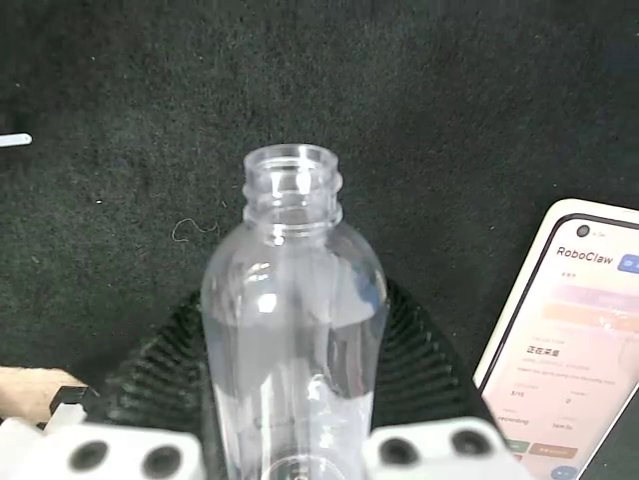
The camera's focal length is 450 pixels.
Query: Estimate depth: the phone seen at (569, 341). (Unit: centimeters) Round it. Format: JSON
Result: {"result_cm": 19}
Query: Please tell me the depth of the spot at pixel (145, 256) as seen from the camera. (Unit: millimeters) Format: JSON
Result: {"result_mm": 181}
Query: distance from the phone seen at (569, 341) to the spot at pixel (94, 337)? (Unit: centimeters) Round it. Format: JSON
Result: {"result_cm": 20}
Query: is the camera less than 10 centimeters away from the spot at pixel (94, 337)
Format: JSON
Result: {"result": false}
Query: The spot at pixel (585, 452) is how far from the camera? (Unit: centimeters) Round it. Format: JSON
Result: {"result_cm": 21}
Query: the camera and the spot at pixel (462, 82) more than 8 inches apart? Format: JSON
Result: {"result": false}
